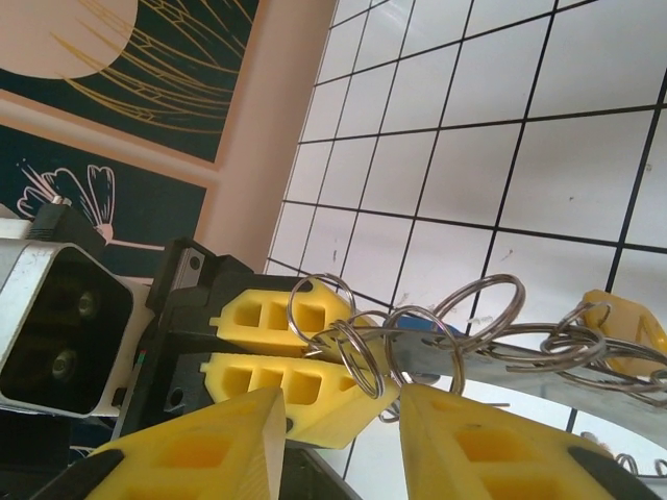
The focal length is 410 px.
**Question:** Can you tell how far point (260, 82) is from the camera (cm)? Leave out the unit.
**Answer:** 69.8

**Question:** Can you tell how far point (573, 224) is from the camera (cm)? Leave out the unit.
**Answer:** 31.4

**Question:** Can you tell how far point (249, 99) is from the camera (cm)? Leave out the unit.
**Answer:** 69.4

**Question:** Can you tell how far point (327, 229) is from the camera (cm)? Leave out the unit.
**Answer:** 57.5

